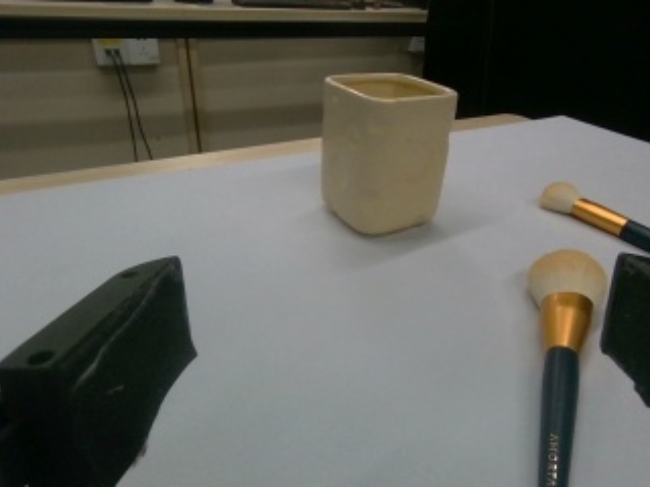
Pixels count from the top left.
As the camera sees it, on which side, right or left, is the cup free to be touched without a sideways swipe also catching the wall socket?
Right.
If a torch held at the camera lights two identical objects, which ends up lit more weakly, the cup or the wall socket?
The wall socket.
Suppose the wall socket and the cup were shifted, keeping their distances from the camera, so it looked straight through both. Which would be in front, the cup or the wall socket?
The cup.
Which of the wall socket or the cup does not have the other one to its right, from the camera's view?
The cup.
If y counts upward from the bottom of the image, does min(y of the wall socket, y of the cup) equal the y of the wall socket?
No.
